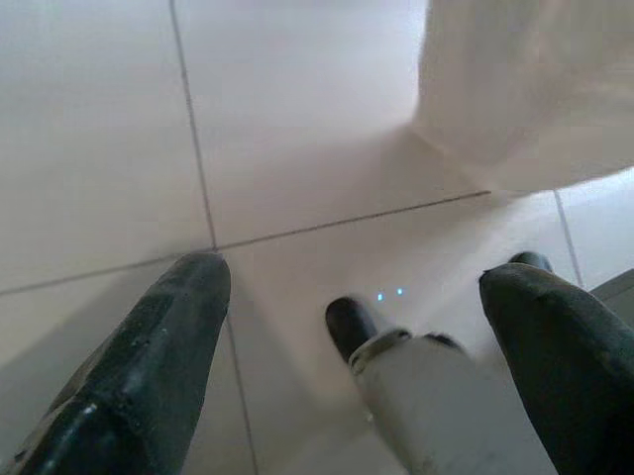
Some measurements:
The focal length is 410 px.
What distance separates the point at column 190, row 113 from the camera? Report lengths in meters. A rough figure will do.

Around 0.64 meters.

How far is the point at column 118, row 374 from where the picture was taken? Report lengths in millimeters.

Around 58 millimeters.

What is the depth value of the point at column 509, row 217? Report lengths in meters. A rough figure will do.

Around 0.65 meters.

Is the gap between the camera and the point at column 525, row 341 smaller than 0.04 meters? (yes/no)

No.

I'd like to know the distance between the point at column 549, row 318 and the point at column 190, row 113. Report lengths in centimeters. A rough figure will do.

Around 65 centimeters.

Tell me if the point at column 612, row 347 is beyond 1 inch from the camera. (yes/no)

Yes.

